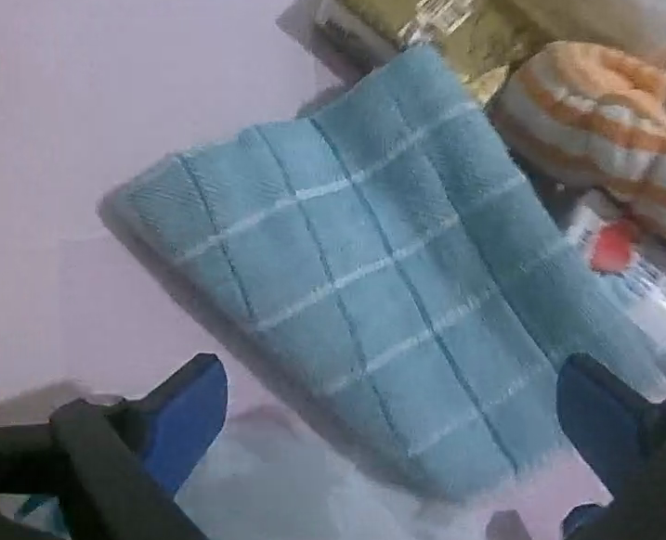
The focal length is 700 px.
What's the z-distance of the point at (572, 193) from the camera? Tell me briefly.
=> The point at (572, 193) sits 25.6 cm from the camera.
What's the z-distance of the point at (392, 389) from the camera? Tell me briefly.
=> The point at (392, 389) sits 21.3 cm from the camera.
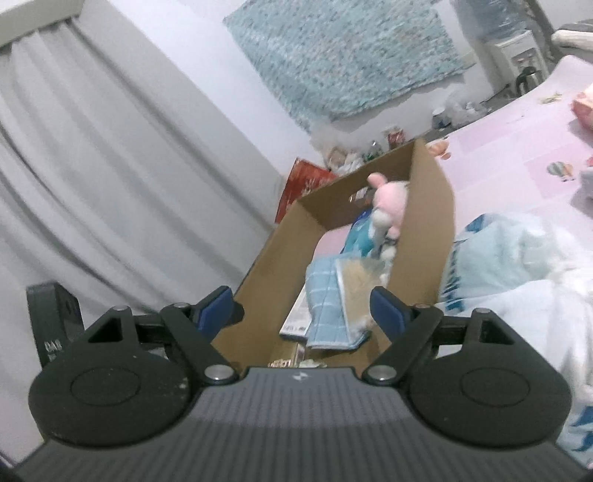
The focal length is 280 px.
What's the z-distance of the point at (347, 157) from the camera? Tell me briefly.
=> The point at (347, 157) sits 189.0 cm from the camera.
What's the z-distance of the point at (134, 57) from the camera? Tell me briefly.
=> The point at (134, 57) sits 136.2 cm from the camera.
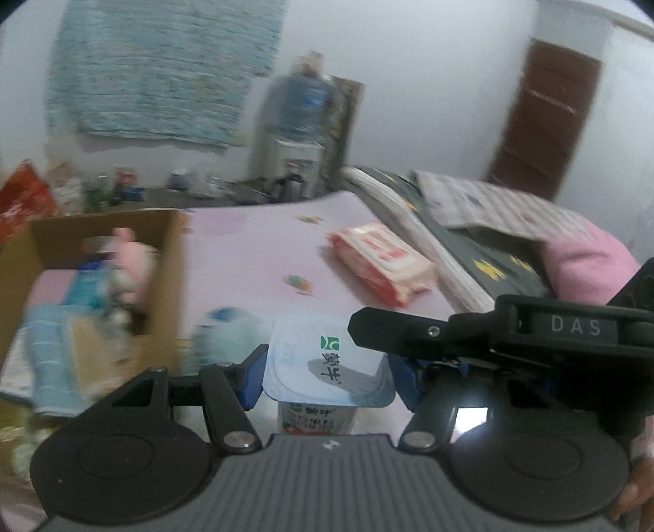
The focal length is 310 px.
What's the z-distance of the point at (139, 55) from the camera? Tell me briefly.
=> The point at (139, 55) sits 104.6 cm from the camera.
What's the z-distance of the point at (360, 152) from the camera? Tell me briefly.
=> The point at (360, 152) sits 200.7 cm from the camera.
